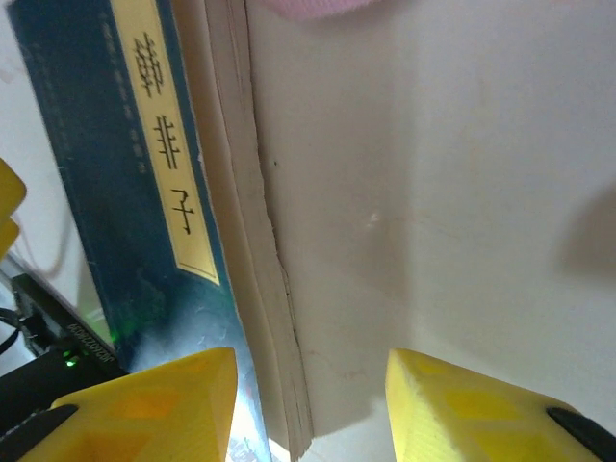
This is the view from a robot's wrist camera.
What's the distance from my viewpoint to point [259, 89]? I'd say 4.4 inches.
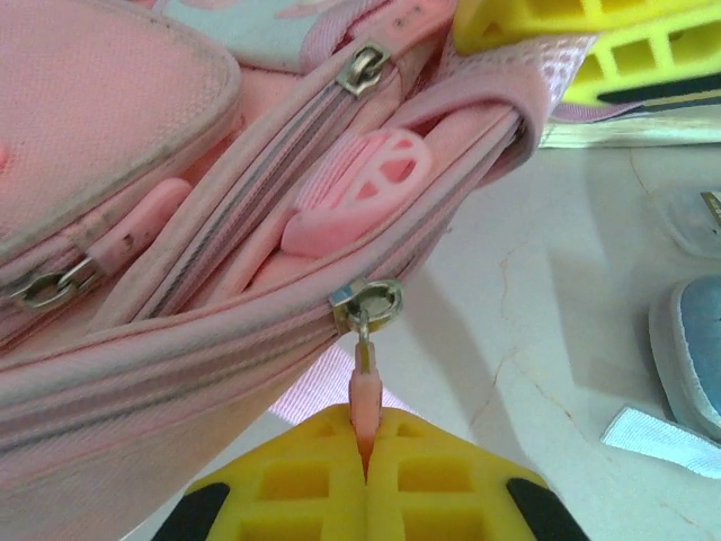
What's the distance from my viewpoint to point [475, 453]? I'd say 2.8 inches.
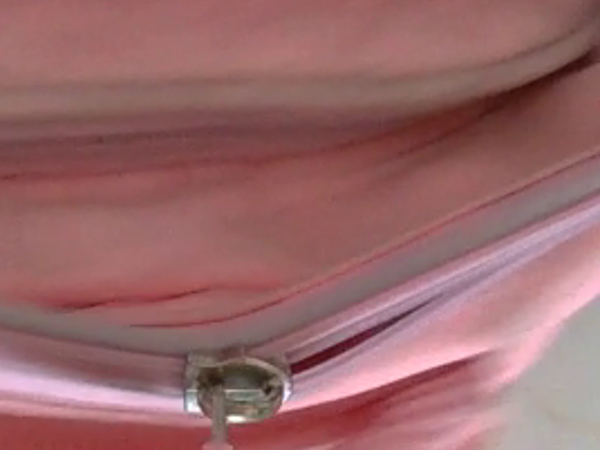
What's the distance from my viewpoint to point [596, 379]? I'd say 8.6 inches.
